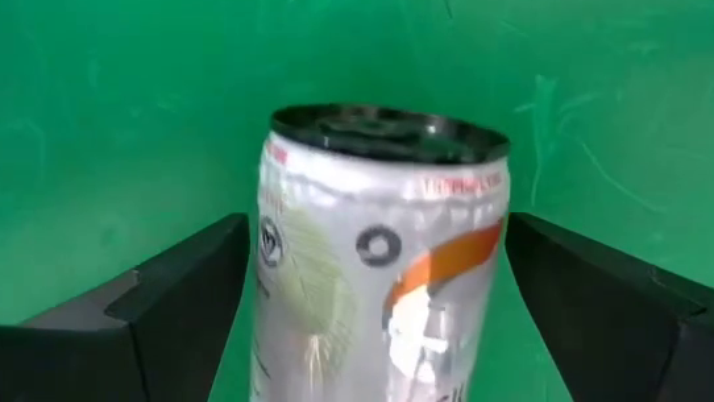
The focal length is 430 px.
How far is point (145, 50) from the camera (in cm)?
12.8
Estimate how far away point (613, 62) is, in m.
0.121
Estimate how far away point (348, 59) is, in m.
0.126
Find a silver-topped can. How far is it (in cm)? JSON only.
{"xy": [384, 178], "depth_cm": 8.2}
